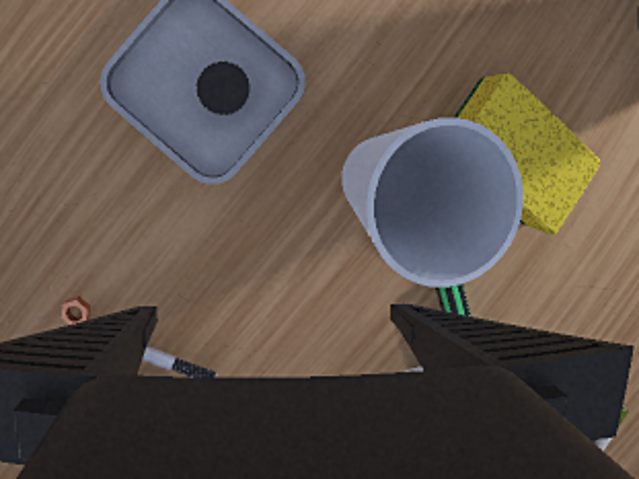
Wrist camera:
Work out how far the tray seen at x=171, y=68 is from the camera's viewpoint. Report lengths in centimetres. ~31.2 cm.
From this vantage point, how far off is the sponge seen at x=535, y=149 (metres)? ~0.315 m.
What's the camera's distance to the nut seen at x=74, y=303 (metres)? ~0.326 m.
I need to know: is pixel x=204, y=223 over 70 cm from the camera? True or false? False.
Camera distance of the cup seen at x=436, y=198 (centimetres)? ~31.7 cm.
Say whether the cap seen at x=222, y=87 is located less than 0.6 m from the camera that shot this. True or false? True.
